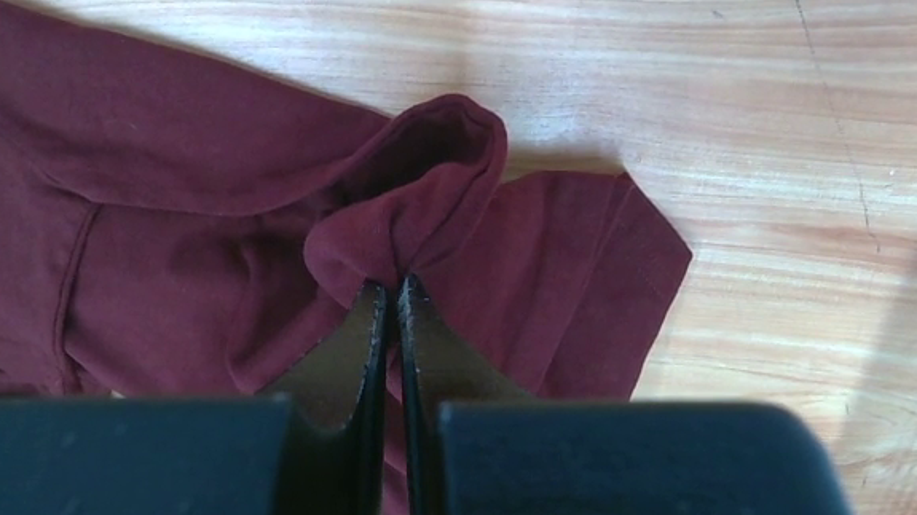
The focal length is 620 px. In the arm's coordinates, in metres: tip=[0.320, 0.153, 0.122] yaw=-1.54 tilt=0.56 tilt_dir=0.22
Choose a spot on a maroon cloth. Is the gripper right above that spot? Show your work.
Maroon cloth: pixel (136, 217)
Spot straight below the gripper: (407, 249)
Error right in the image ≈ -0.118 m
Error up in the image ≈ -0.015 m, after correcting for the viewing angle (in raw pixels, the point is above the landing spot)
Image right, in the arm's axes = (cos(yaw), sin(yaw)) = (cos(-1.54), sin(-1.54)) = (0.031, -1.000)
Image up, in the arm's axes = (-sin(yaw), cos(yaw)) = (1.000, 0.031)
Move = error right × image right + error up × image up = -0.118 × (0.031, -1.000) + (-0.015) × (1.000, 0.031) = (-0.019, 0.118) m
Goal = tip + move = (0.320, 0.153) + (-0.019, 0.118) = (0.301, 0.271) m
Length of the move = √((-0.019)² + 0.118²) = 0.120 m
Lined up (within 0.02 m)? 0.120 ≥ 0.02, so no
